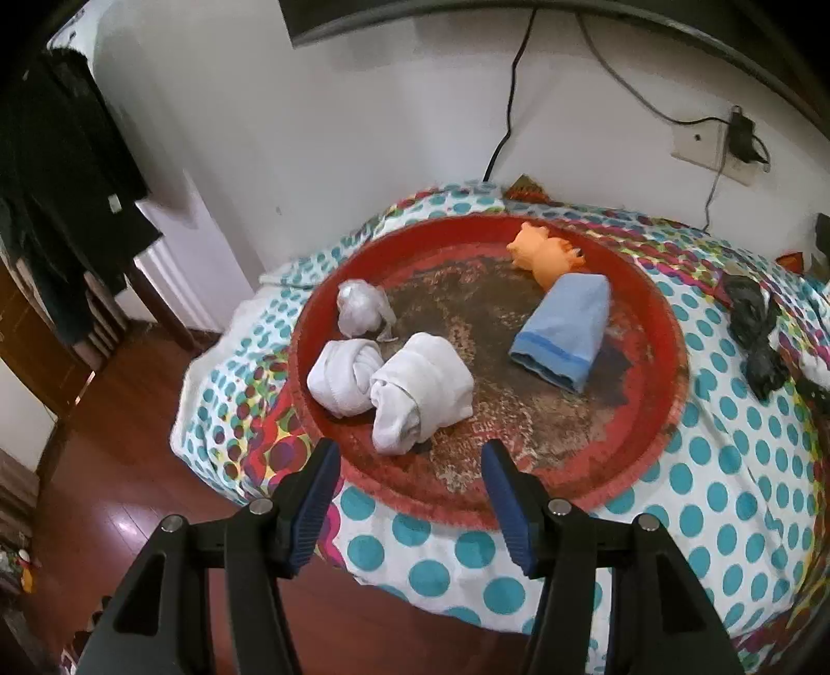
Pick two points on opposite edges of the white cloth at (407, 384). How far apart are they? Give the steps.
Actual span ~ 5.4 cm
Edge pixels: (392, 356), (434, 432)
Span in the image = sqrt((434 - 392)**2 + (432 - 356)**2) = 87 px
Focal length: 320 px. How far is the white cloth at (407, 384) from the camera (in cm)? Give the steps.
Distance = focal length * actual span / span in the image = 320 * 5.4 / 87 = 19.9 cm
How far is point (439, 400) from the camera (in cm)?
19.0
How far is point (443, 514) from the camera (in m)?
0.147
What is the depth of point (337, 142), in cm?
45.3
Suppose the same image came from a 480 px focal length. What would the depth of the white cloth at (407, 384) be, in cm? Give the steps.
Distance = focal length * actual span / span in the image = 480 * 5.4 / 87 = 29.8 cm
